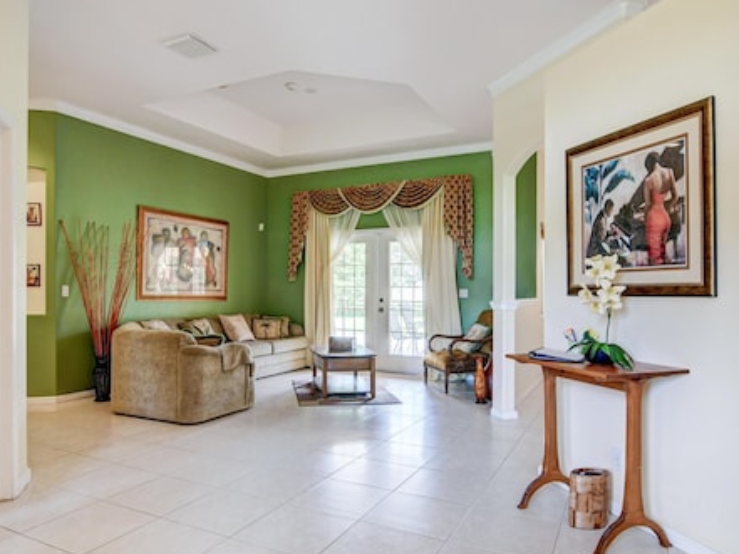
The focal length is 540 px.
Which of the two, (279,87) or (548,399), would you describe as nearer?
(548,399)

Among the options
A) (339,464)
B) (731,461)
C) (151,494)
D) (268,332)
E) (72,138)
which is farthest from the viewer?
(268,332)

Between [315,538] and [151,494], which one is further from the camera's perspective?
[151,494]

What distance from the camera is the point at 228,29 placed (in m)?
3.94

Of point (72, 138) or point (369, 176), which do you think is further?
point (369, 176)

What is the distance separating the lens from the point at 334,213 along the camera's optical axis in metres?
7.97

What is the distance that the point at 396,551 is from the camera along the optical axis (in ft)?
8.49

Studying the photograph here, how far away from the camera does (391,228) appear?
25.2 feet

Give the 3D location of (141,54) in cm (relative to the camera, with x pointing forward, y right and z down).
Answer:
(434, -188, -183)

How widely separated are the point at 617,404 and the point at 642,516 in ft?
1.99

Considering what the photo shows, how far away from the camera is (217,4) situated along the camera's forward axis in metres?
3.60

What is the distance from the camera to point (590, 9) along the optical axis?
3.70m

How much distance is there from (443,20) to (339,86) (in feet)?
8.03

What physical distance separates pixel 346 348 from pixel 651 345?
12.1 ft

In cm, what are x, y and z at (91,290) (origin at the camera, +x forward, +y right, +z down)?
(570, -303, 15)

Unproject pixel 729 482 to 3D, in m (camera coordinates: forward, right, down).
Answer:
(2.47, 1.62, 0.93)

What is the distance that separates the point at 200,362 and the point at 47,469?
1.49 meters

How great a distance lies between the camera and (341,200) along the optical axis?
26.0 ft

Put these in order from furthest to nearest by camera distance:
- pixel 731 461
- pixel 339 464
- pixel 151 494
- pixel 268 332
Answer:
pixel 268 332 > pixel 339 464 > pixel 151 494 > pixel 731 461

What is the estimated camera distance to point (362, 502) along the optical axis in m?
3.15

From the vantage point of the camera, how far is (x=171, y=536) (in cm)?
269

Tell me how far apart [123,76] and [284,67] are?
4.90 ft

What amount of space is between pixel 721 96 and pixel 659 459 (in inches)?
71.1
